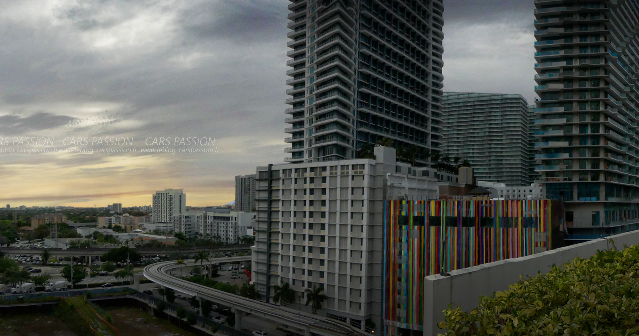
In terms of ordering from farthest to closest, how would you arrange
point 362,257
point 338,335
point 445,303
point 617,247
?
1. point 362,257
2. point 338,335
3. point 617,247
4. point 445,303

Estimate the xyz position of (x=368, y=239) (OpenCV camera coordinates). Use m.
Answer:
(8.02, 11.72, 73.19)

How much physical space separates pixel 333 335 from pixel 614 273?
53.0m

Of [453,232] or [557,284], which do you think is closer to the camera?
[557,284]

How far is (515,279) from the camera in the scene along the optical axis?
16.9m

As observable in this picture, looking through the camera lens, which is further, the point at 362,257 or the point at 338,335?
the point at 362,257

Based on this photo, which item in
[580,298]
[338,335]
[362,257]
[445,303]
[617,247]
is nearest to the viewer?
[580,298]

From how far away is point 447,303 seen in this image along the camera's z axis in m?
13.5

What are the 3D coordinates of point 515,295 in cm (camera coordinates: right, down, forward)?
(471, 305, 1072)

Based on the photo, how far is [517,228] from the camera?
61625 millimetres

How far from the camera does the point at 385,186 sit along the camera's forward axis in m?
75.5

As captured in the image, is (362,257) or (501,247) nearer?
(501,247)

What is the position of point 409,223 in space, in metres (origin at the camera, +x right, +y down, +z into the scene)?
(14.08, 8.70, 69.50)

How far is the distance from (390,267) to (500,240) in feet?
57.0

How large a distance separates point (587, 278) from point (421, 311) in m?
58.5

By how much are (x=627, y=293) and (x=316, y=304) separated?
6878cm

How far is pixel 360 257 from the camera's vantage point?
73562 millimetres

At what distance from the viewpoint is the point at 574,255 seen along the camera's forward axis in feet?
66.9

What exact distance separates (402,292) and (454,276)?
58066 millimetres

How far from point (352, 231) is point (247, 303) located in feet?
69.9

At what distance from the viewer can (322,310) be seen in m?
76.6

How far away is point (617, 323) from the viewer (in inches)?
350

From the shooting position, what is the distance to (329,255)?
77500 millimetres
